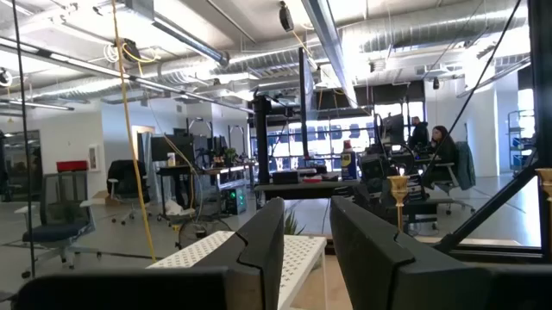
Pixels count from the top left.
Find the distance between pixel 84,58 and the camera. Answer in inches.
155 in

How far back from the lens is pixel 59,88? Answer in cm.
452 cm

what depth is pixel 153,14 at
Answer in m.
2.66 m

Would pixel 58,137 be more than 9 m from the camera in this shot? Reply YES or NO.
NO

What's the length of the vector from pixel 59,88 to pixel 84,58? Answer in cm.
105 cm

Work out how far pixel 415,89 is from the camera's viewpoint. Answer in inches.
189 in

